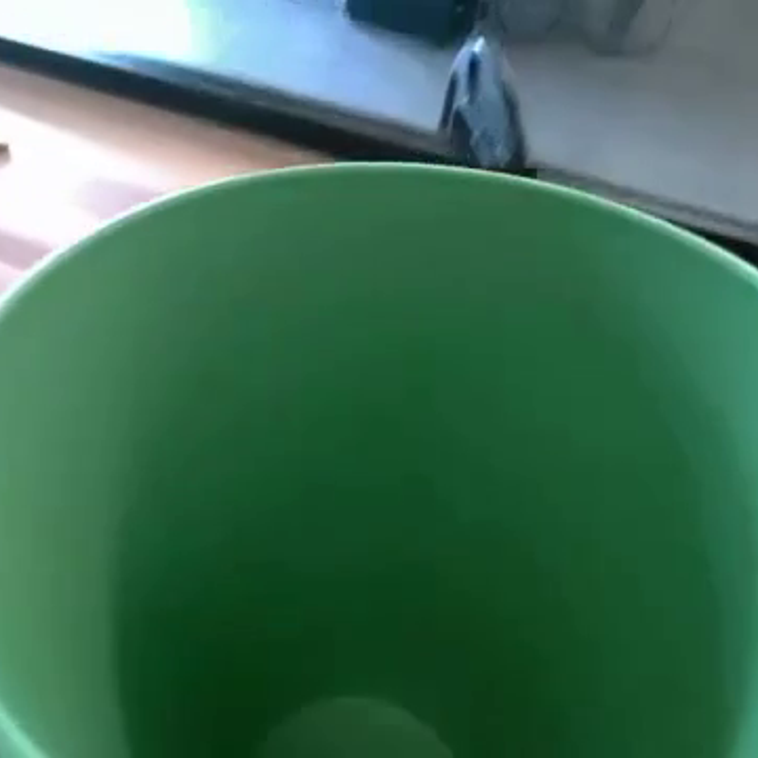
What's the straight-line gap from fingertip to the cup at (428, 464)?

Approximately 1 cm.

